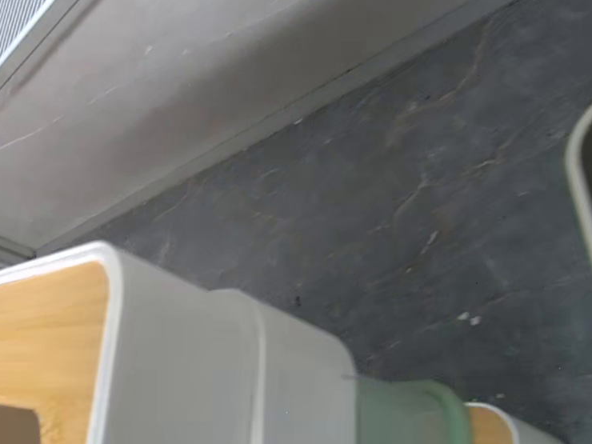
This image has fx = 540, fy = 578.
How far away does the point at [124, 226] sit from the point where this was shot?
68.9 cm
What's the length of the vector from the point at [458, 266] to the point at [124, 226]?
41.9 cm
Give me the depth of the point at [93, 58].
50.8 cm
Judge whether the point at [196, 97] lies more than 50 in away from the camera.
no
